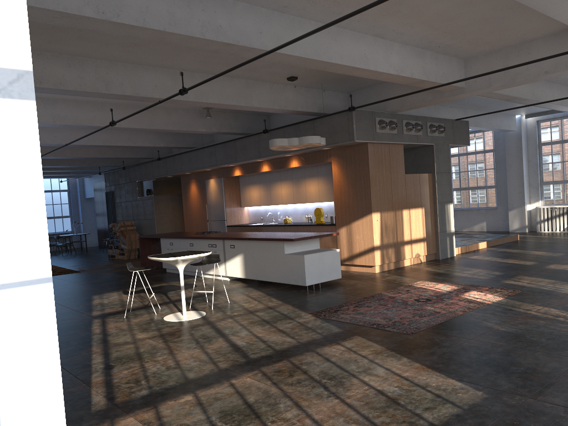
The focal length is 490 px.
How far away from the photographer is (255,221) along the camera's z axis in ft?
47.7

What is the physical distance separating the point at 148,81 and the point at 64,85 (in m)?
1.31

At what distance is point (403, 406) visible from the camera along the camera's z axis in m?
3.74

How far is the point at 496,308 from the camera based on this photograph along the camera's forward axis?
6551mm

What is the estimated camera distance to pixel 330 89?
1057cm

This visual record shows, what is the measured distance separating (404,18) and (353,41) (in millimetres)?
778

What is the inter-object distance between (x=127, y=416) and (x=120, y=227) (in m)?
14.3

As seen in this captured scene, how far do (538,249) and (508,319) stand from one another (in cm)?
699

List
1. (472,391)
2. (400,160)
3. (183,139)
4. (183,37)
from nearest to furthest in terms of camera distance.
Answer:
(472,391) < (183,37) < (400,160) < (183,139)

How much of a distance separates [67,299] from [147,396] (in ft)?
20.7

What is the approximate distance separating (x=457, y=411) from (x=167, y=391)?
2.47 metres

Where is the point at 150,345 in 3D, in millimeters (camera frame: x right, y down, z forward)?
(-1865, 1472, 5920)

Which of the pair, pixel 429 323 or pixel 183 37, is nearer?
pixel 183 37

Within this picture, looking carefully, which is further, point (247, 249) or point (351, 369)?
point (247, 249)

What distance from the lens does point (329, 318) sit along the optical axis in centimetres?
664

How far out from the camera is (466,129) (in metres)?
12.4

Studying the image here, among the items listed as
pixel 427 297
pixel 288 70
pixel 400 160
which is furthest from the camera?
pixel 400 160

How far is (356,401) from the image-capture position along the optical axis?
390 cm

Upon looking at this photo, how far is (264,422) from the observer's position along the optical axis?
3628 millimetres

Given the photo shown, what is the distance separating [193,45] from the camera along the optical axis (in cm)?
559

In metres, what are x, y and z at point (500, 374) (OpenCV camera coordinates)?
(1.69, 1.30, 4.24)

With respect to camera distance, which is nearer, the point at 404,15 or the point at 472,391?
the point at 472,391

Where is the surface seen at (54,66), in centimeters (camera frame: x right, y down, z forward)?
(-360, -225, 705)
